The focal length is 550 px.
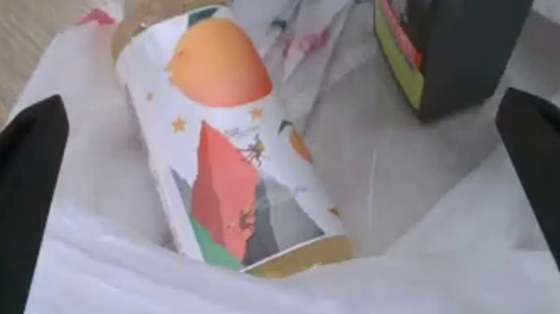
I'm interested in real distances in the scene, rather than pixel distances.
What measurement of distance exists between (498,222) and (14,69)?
0.834 feet

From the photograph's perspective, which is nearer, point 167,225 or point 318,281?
point 318,281

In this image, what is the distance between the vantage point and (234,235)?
0.650 ft

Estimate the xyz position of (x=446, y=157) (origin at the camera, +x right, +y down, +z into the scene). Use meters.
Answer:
(0.070, 0.000, 0.240)

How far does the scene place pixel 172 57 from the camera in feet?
0.704

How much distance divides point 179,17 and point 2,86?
0.438 feet

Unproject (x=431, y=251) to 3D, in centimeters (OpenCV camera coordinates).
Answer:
(5.8, 3.6, 22.0)

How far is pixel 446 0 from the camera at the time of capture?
0.569 ft

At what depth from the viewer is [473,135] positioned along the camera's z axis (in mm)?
241

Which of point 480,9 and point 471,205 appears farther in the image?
point 471,205

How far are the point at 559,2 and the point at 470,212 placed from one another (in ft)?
0.301

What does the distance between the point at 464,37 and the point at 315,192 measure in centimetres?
7.5

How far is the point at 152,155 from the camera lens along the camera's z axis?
21.7cm

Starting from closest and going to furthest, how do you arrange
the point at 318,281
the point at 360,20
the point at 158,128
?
the point at 318,281, the point at 158,128, the point at 360,20

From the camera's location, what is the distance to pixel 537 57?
237 mm

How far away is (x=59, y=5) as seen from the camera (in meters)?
0.310

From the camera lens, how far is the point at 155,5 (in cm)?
22.0

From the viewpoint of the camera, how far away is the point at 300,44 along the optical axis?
0.894 ft

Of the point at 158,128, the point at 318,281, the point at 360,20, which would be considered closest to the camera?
the point at 318,281

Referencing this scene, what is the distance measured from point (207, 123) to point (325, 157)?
0.068m

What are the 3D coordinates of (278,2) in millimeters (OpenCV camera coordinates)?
(-1, -76, 267)
